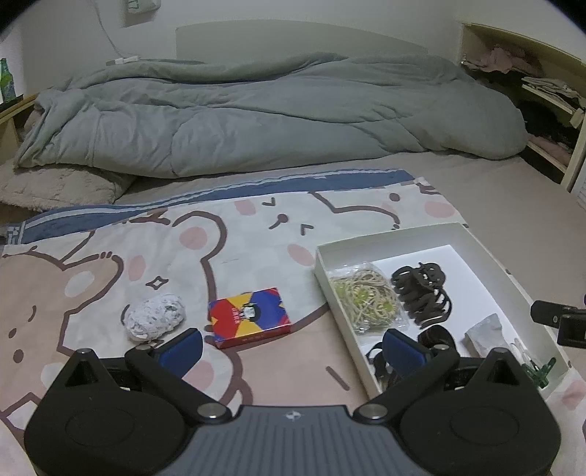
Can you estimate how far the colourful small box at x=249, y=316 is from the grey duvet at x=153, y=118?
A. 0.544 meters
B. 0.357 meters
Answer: A
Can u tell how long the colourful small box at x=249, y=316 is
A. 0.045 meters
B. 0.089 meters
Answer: B
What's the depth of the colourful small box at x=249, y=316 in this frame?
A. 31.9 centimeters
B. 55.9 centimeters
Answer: A
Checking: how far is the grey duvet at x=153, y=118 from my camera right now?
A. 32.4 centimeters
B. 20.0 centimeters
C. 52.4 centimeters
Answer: C
